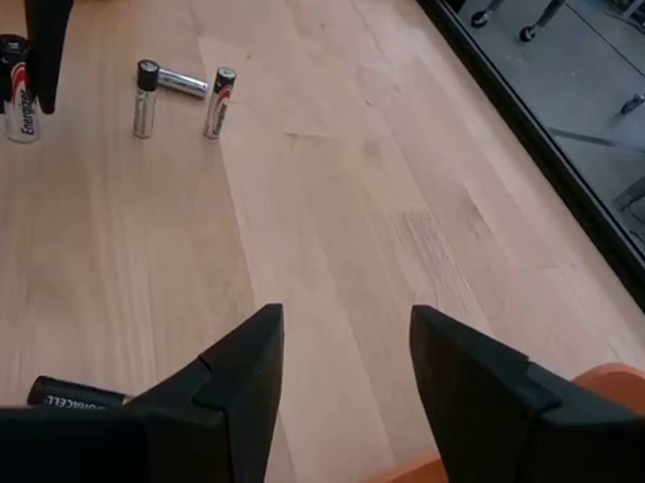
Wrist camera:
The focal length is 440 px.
depth reading for the point at [552, 397]: 6.3 cm
distance the point at [315, 46] to the point at [464, 213]: 18.7 cm
the point at [552, 397] ↔ the point at [372, 99] distance: 31.1 cm
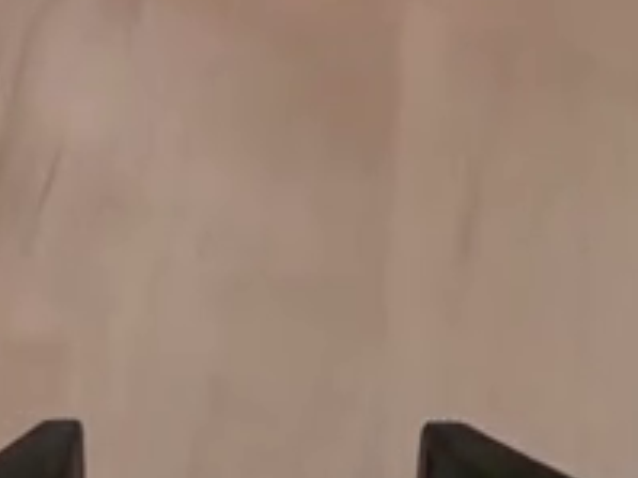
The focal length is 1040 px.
depth reading for the point at [94, 8]: 19.5 cm
distance the point at [270, 351] to the point at [601, 4]: 9.4 cm
the point at [325, 402] ↔ the point at [14, 264] distance: 5.5 cm
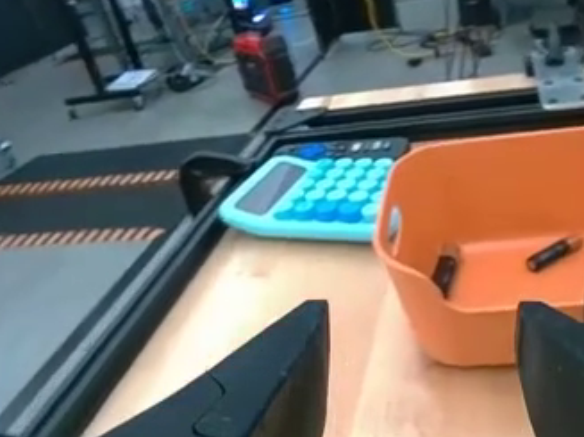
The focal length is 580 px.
depth reading for the point at [215, 107]: 362.3 cm
distance the point at [29, 277] to the point at [422, 38]: 277.7 cm
the point at [215, 107] ↔ the point at [411, 140] distance: 314.9 cm
